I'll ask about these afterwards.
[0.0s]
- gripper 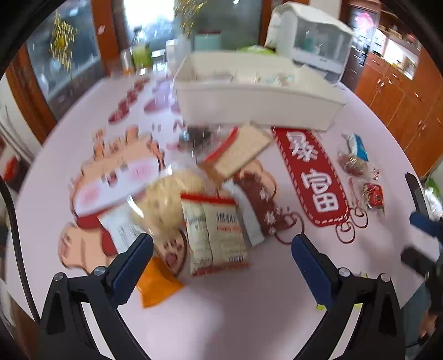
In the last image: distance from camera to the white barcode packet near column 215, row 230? Around 15.3 centimetres.
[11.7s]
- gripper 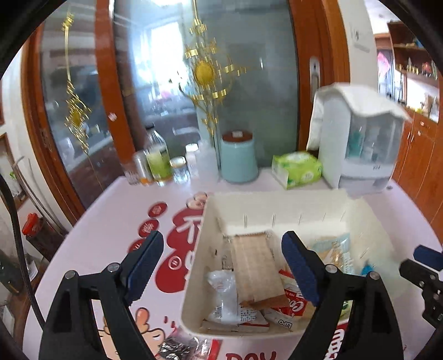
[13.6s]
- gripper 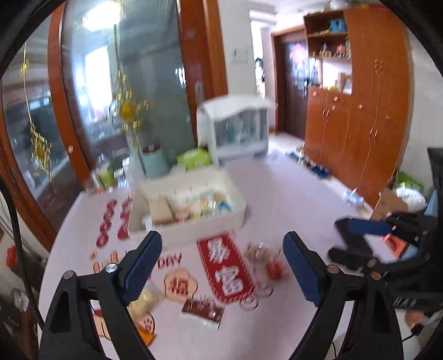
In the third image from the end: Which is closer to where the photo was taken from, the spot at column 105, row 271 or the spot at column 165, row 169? I'd say the spot at column 105, row 271.
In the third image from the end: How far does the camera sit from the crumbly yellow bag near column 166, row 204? 16.4 centimetres from the camera.
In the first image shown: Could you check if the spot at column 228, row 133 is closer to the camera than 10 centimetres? no
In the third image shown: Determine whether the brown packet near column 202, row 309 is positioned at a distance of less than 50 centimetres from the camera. yes
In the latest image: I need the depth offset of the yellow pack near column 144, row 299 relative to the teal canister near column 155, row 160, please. Close to -40.3 centimetres.
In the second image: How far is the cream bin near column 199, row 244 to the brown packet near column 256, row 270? About 8.5 centimetres, straight-line.
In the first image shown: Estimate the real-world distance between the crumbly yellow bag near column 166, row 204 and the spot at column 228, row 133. That's roughly 16.2 centimetres.
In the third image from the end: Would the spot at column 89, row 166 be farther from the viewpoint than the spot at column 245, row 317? yes
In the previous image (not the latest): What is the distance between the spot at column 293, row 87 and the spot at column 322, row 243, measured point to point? I get 44.5 centimetres.
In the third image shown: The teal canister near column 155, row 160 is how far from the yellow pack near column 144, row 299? Just about 54.3 centimetres.
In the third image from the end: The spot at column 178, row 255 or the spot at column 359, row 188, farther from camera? The spot at column 359, row 188.
